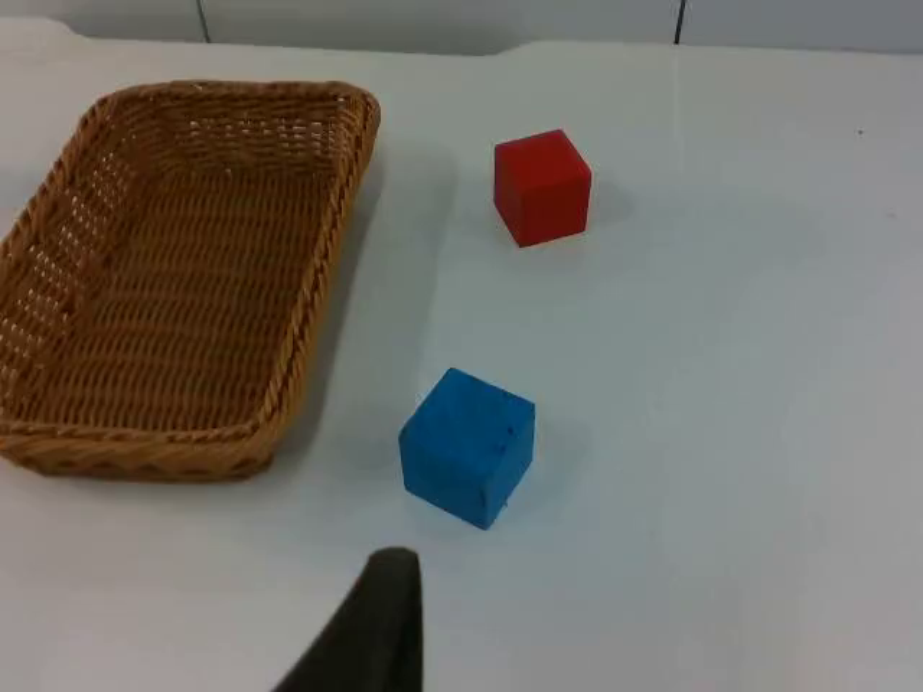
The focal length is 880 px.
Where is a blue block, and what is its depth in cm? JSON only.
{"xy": [466, 440], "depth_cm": 41.7}
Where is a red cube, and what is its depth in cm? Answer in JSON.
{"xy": [542, 176], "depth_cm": 54.5}
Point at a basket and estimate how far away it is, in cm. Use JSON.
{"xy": [168, 260], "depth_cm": 55.1}
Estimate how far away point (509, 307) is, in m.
0.54
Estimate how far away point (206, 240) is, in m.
0.56
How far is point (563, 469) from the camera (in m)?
0.46
